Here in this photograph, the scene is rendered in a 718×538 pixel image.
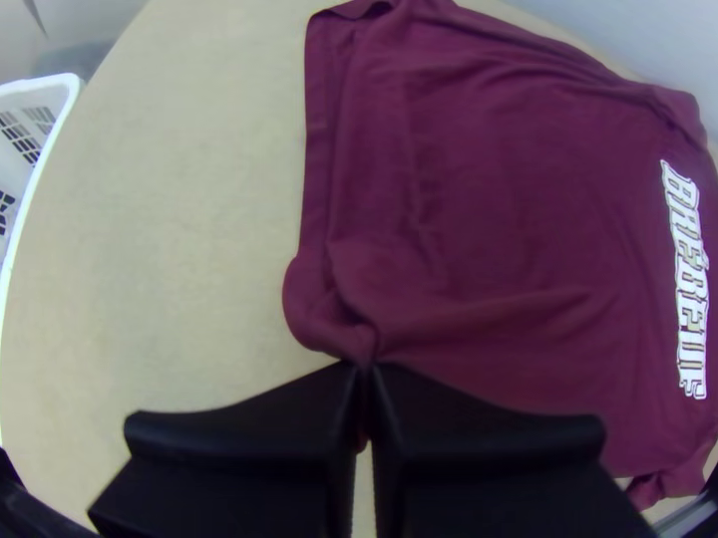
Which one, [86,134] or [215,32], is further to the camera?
[215,32]

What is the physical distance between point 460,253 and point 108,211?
0.268 metres

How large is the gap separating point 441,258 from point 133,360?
0.743 ft

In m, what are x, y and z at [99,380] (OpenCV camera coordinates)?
(-0.191, 0.080, 0.189)

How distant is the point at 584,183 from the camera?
0.260 m

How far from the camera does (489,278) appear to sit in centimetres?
22.9

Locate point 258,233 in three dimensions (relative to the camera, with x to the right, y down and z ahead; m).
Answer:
(-0.067, -0.024, 0.223)

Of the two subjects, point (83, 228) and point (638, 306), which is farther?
point (638, 306)

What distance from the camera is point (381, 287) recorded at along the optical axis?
0.707 feet

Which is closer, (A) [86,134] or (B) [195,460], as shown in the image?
(B) [195,460]

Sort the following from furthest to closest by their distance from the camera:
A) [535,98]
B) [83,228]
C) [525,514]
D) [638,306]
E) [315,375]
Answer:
1. [535,98]
2. [638,306]
3. [83,228]
4. [315,375]
5. [525,514]

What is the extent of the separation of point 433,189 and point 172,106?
0.226 m

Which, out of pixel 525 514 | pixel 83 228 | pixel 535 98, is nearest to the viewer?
pixel 525 514

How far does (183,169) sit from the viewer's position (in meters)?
0.226

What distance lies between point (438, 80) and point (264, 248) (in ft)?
0.651

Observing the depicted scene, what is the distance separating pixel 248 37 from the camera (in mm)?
257

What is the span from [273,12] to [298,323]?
30.1cm

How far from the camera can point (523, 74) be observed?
0.272 m

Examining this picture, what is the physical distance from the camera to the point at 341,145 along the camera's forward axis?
0.756 feet

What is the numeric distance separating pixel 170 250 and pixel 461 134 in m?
0.235

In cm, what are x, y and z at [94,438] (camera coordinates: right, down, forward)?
(-20.1, 12.7, 17.8)

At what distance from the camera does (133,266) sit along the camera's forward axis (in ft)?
0.684

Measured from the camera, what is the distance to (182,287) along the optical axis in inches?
8.27
